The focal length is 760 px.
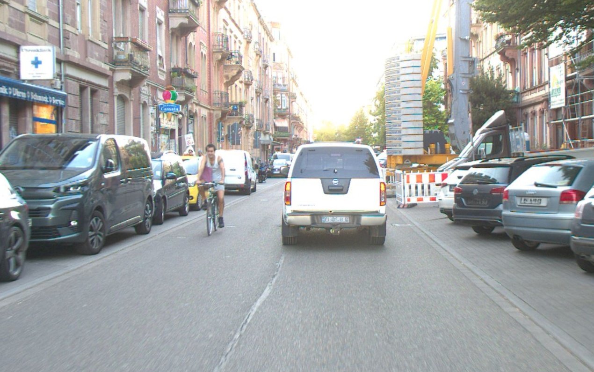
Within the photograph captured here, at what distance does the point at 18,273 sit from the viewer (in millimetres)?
9544

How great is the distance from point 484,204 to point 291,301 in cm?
691

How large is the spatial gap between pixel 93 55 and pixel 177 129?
1304cm

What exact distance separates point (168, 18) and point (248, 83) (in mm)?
30081

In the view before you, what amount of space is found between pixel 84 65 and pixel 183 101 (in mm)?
15509

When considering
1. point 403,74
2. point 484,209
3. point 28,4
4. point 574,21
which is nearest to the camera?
point 484,209

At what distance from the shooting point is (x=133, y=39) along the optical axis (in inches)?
1070

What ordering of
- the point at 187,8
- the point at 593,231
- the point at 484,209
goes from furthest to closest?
the point at 187,8
the point at 484,209
the point at 593,231

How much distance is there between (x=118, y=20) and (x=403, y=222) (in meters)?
15.0

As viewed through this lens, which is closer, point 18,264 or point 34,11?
point 18,264

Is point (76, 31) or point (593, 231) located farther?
point (76, 31)

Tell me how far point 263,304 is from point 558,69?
32.3m

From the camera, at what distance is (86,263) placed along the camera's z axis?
36.3 feet

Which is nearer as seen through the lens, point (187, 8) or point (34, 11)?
point (34, 11)

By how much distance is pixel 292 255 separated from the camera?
1200cm

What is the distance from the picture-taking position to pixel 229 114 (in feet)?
175

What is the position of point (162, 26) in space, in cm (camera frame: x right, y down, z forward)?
(-617, -702, 3507)

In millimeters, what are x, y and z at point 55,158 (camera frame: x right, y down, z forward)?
(-4305, -475, 13875)

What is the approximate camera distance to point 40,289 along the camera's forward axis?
9.07m

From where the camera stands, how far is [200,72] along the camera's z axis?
4430 cm

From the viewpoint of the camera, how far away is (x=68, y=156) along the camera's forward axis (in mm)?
14813

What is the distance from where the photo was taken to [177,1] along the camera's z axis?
36144 mm

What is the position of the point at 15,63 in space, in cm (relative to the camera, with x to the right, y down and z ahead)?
(-685, -285, 1890)
